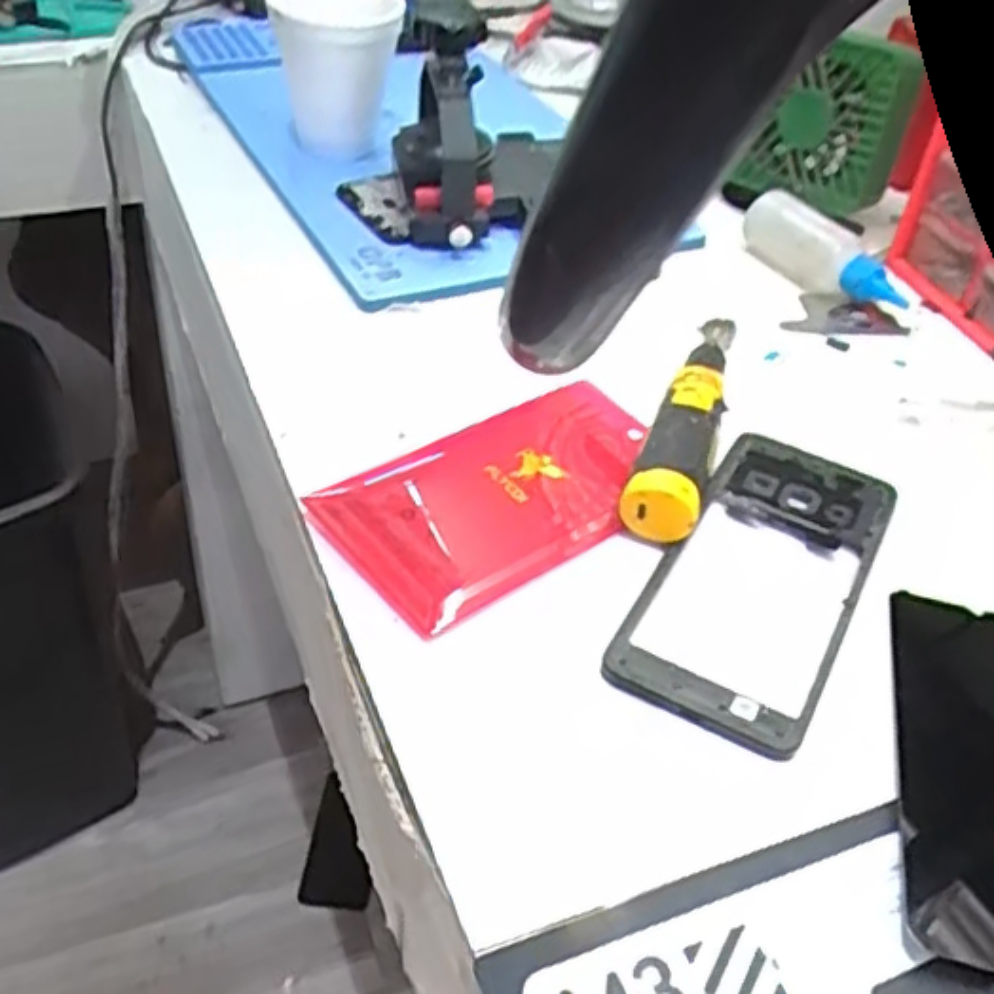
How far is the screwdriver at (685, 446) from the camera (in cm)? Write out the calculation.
Edge pixels: (733, 322), (638, 539)
True size across the view ≈ 10.9 cm
Apparent size = √((733 − 638)² + (539 − 322)²) = 237 px
Focal length ≈ 1060 px
Depth = focal length × true size ÷ apparent size = 1060 × 10.9 ÷ 237 = 48.8 cm
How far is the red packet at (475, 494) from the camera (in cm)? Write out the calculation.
Edge pixels: (344, 560), (646, 429)
True size across the view ≈ 14.2 cm
Apparent size = √((646 − 344)² + (560 − 429)²) = 329 px
Depth = focal length × true size ÷ apparent size = 1060 × 14.2 ÷ 329 = 45.8 cm
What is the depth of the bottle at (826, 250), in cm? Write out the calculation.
Edge pixels: (750, 205), (907, 310)
True size across the view ≈ 10.7 cm
Apparent size = √((907 − 750)² + (310 − 205)²) = 189 px
Depth = focal length × true size ÷ apparent size = 1060 × 10.7 ÷ 189 = 60.0 cm
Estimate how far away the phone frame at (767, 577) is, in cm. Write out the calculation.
Edge pixels: (804, 450), (693, 723)
True size across the view ≈ 12.0 cm
Apparent size = √((804 − 693)² + (723 − 450)²) = 295 px
Depth = focal length × true size ÷ apparent size = 1060 × 12.0 ÷ 295 = 43.1 cm
